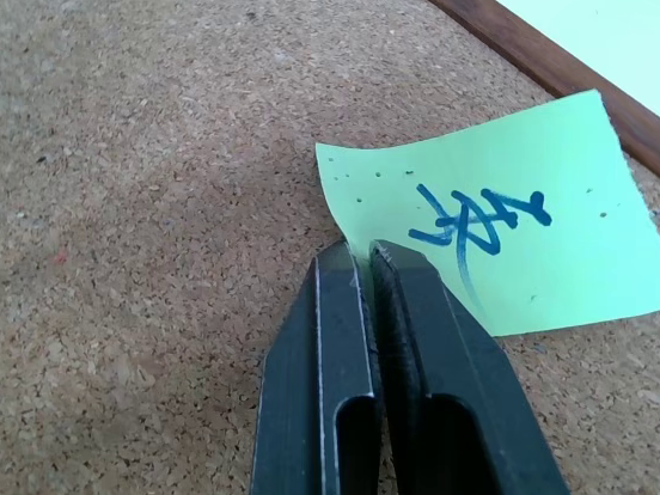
Camera-to-green note at (501,221) range? -> 110 millimetres.
how far between pixel (23,165) and the green note at (501,221) -> 115 millimetres.
distance camera pixel (458,249) -> 107 millimetres.
How far into the scene is pixel (543,167), counting from the camera? -> 114 millimetres.
Give me the direct distance from pixel (255,105) to pixel (110,244). -> 54 millimetres.
Check whether pixel (110,244) lies at a greater depth than pixel (169,50). Reply YES or NO. -> NO.
